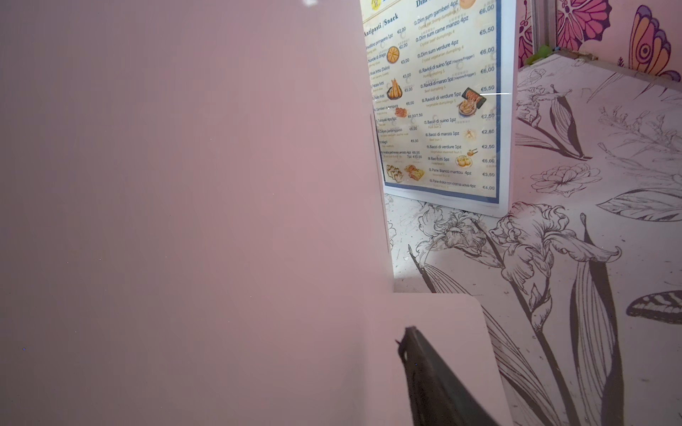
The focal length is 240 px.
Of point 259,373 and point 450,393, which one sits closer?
point 450,393

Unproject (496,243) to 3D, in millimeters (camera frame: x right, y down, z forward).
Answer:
(200, 40, 296)

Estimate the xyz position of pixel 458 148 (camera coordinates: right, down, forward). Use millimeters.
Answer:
(168, -77, 325)

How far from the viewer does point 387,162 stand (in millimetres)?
444

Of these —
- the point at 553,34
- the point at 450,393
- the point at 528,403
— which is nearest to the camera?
the point at 450,393

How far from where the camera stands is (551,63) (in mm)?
503

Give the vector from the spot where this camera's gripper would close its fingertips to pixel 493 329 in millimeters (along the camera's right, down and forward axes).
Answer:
(156, 61, 142)

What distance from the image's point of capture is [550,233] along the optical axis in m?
0.272

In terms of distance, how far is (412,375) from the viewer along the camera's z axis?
8.8 cm

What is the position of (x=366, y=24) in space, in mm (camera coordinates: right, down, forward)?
(48, -260, 363)

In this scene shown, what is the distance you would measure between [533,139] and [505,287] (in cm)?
26.0

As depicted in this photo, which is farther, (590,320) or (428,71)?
(428,71)

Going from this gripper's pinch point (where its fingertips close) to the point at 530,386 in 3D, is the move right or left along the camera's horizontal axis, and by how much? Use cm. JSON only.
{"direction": "right", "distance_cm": 16.1}

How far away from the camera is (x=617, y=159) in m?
0.292

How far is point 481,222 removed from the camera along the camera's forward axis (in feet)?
1.079

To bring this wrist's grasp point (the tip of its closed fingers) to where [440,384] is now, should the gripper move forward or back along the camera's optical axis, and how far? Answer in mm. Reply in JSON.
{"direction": "back", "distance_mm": 28}

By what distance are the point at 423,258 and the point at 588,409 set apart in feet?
0.608

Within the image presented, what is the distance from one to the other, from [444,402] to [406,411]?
19.4cm

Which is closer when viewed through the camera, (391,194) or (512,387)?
(512,387)

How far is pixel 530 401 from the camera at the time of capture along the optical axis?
0.192 meters

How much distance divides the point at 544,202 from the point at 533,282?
11.2cm

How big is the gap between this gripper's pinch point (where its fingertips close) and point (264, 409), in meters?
0.037

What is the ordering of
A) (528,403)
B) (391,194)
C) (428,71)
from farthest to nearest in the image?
(391,194) > (428,71) > (528,403)

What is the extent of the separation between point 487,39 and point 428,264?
0.820 ft

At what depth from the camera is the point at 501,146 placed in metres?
0.283

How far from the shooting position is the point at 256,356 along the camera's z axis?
85mm

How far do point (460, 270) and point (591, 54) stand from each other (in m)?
0.530
